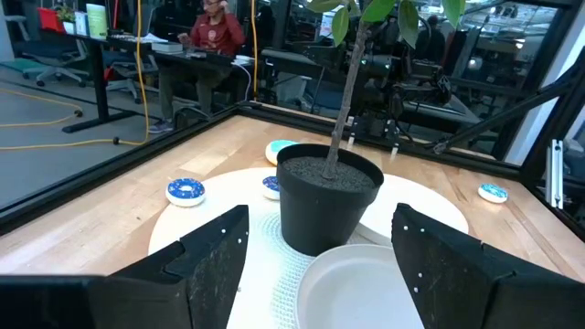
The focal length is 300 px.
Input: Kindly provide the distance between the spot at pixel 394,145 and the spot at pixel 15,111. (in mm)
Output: approximately 3307 mm
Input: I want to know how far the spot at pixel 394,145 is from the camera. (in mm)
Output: approximately 718 mm
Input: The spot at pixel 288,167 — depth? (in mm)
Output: approximately 342 mm
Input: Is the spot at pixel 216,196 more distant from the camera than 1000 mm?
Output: no
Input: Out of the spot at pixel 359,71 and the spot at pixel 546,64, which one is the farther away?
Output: the spot at pixel 546,64
